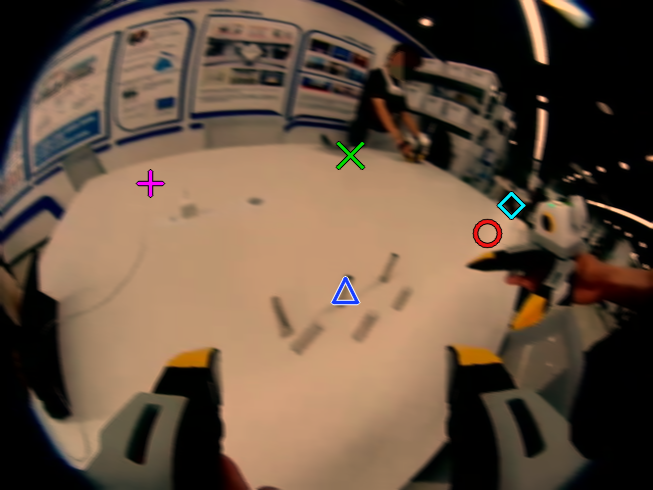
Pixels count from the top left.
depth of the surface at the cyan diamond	3.949 meters
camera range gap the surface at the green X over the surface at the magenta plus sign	0.619 meters
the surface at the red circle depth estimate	0.711 meters
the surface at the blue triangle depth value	0.296 meters
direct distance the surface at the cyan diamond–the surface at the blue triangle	5.953 meters
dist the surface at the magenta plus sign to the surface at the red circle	1.242 meters
